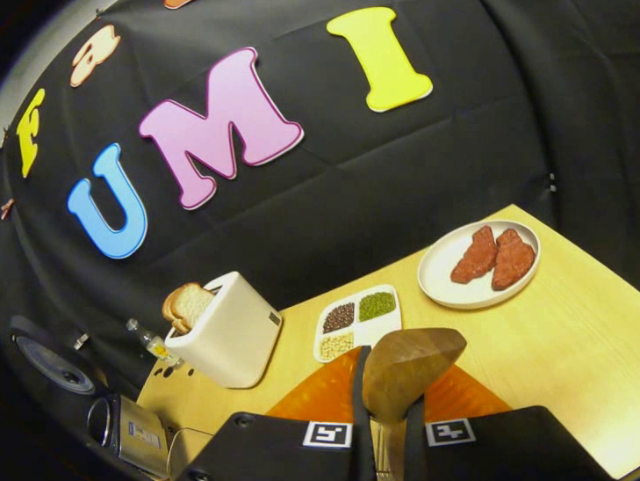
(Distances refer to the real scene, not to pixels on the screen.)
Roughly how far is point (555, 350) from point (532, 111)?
73.3cm

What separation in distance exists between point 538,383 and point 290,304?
630 mm

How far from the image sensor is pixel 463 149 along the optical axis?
59.9cm

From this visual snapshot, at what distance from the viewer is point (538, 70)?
43.8 cm

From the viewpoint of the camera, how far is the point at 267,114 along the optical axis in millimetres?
572

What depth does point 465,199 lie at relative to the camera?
64.2cm

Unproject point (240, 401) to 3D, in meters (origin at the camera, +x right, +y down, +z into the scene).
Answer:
(-0.168, 0.333, 0.434)

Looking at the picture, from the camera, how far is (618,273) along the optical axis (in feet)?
1.577

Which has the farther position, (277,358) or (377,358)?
(277,358)

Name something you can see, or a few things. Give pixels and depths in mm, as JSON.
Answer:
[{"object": "wooden spoon", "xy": [407, 369], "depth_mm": 77}]

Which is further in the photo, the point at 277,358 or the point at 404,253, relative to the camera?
the point at 404,253

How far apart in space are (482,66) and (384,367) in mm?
798

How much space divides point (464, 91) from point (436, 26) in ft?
0.738

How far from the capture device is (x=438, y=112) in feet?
1.862

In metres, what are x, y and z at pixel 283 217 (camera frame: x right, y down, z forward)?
(-0.087, -0.058, 0.657)

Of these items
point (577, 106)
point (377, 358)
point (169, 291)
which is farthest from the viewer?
point (169, 291)

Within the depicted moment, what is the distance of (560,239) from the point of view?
1.023 ft

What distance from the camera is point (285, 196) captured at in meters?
0.639
